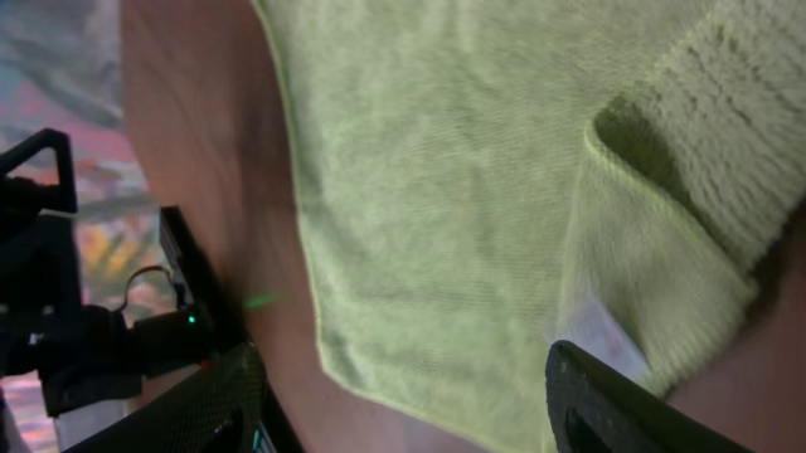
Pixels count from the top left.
**Question:** Suppose the white tag at (595, 332) were carried across to the other side of the gripper. Would the gripper then be to the right of it, as the camera sees it?
[1] no
[2] yes
**Answer:** [2] yes

**Question:** If you counted objects on each side of the photo's vertical midline, which side's count, right or left, would include the cloth at (547, 144)?
[1] right
[2] left
**Answer:** [1] right

**Question:** Could a small rightward step, from the camera's view, help line the gripper up with the white tag at (595, 332)?
[1] no
[2] yes
**Answer:** [2] yes

